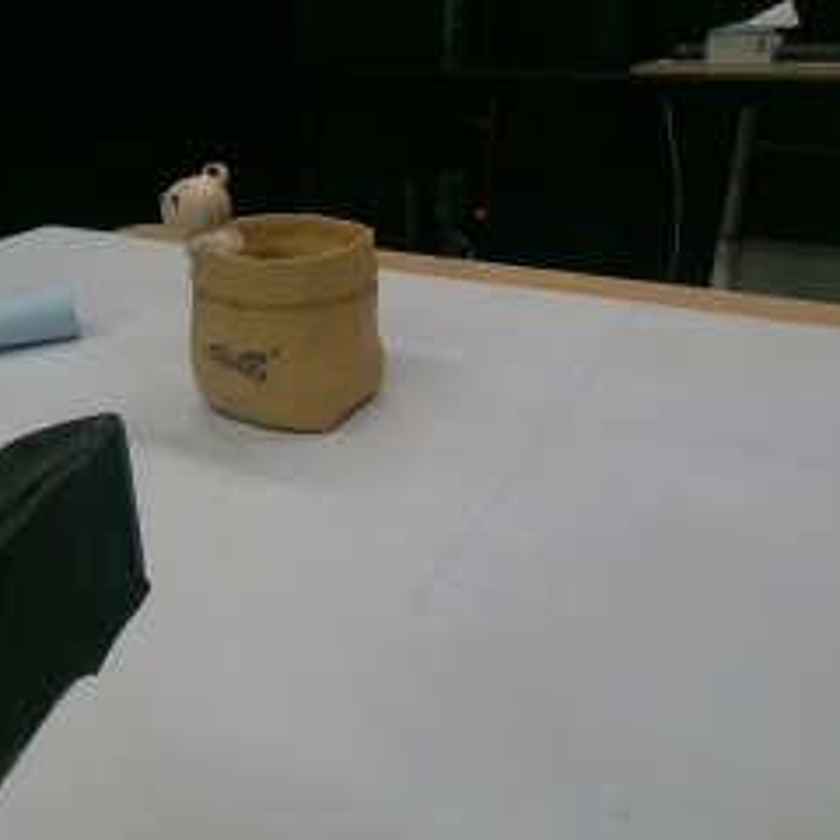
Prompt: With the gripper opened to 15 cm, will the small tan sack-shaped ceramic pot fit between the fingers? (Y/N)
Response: Y

